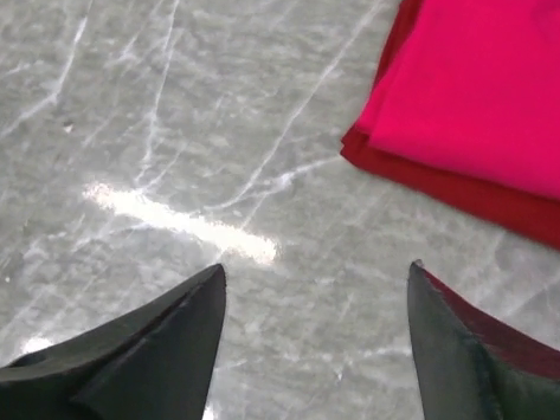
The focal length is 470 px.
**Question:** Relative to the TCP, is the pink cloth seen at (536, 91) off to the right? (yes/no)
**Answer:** yes

